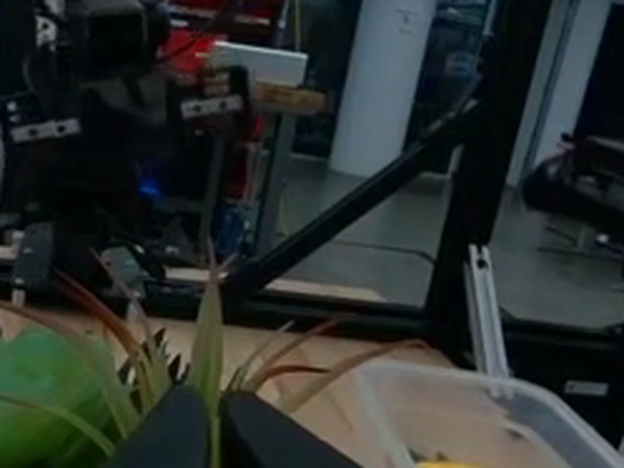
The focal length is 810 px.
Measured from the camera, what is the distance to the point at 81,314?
0.72 m

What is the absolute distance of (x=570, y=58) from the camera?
564.0cm

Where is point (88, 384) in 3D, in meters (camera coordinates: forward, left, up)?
(0.202, 0.058, -0.039)

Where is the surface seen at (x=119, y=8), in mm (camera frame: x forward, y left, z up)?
(573, 138, 160)

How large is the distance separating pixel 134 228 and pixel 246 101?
202 mm

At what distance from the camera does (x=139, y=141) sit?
556 mm

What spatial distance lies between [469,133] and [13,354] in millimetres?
657

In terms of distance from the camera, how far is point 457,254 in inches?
33.61

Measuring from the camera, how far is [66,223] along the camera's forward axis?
728 millimetres

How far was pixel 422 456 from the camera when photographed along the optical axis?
52.7cm

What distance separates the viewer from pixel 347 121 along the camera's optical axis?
533.9cm

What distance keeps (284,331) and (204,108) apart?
278 mm

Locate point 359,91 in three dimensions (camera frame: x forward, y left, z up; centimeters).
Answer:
(531.7, -26.1, 88.4)

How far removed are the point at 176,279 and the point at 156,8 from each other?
311 millimetres

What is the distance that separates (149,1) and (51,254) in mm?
260

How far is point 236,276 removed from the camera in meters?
0.81

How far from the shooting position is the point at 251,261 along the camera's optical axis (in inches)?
32.27
